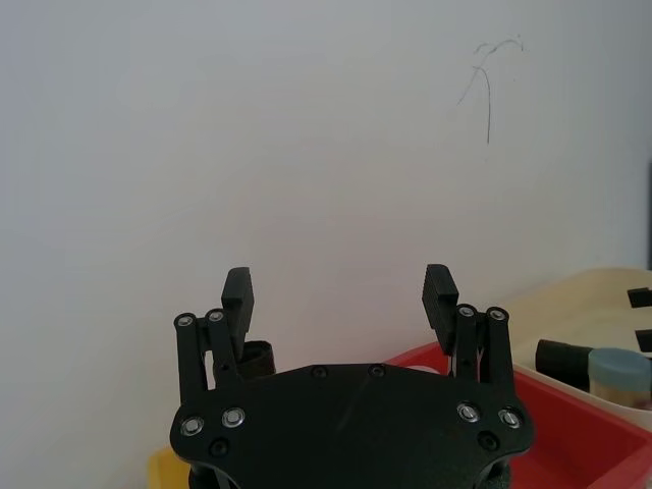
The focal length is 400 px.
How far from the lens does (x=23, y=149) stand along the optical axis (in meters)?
0.32

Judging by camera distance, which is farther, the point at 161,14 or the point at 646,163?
the point at 646,163

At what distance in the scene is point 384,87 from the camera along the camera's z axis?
0.47m

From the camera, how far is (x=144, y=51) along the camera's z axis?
13.77 inches

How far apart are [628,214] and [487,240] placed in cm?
35.7

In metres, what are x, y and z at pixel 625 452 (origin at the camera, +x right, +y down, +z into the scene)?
(0.265, 0.183, 0.351)

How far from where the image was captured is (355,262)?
50.1 cm

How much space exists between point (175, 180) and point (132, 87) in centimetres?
8.8

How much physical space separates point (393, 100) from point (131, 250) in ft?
1.09

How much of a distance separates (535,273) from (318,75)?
49.6 cm

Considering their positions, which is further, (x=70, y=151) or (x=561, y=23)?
(x=561, y=23)

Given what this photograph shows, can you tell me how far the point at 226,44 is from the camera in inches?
15.00

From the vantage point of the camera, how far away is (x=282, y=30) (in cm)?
40.2

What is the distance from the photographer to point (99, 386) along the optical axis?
0.36 meters

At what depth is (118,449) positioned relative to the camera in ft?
1.22

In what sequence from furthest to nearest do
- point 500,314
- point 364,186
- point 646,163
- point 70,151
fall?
point 646,163 → point 364,186 → point 70,151 → point 500,314

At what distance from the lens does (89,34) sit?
329mm

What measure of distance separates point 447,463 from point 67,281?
1.167 feet

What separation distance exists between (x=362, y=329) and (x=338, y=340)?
0.121 ft

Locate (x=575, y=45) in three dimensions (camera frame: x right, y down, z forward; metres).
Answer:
(0.376, -0.302, 0.597)

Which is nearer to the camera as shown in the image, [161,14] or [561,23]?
[161,14]

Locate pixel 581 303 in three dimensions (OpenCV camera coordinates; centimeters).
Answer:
(44.1, 9.8, 68.4)

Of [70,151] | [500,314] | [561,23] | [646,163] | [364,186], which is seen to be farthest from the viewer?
[646,163]
